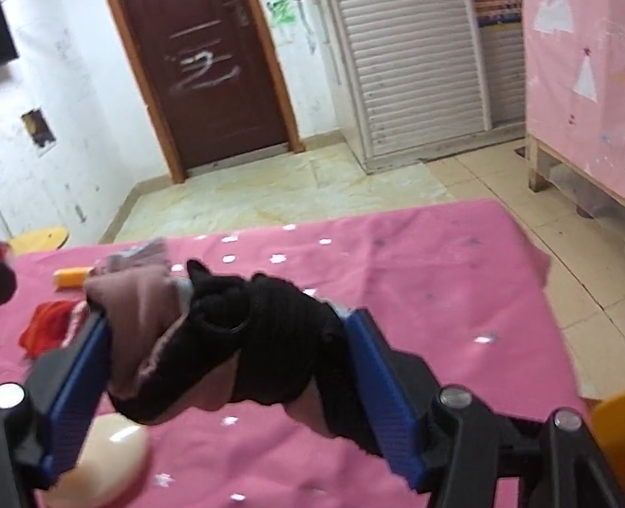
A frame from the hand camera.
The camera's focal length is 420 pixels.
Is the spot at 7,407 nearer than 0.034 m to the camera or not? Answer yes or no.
no
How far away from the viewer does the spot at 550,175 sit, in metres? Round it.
about 1.61 m
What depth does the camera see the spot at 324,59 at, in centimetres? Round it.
about 224 cm
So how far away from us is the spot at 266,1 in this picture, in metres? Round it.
about 2.14 m
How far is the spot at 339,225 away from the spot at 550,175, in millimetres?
about 1655 mm
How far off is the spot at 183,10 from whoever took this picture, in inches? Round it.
about 85 in
